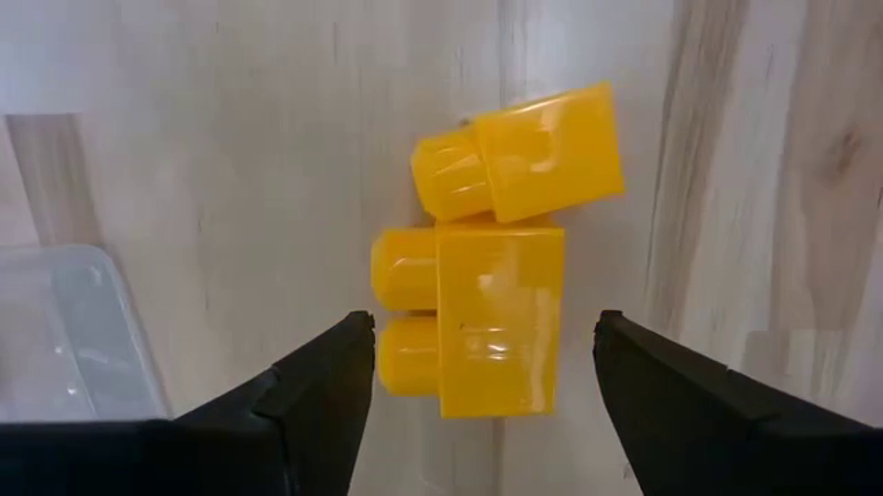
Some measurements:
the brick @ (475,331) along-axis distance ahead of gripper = 1in
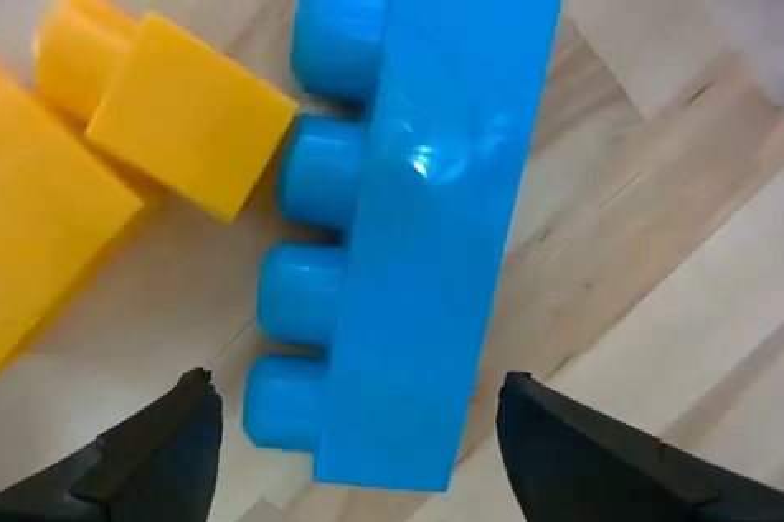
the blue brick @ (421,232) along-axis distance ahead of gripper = 1in
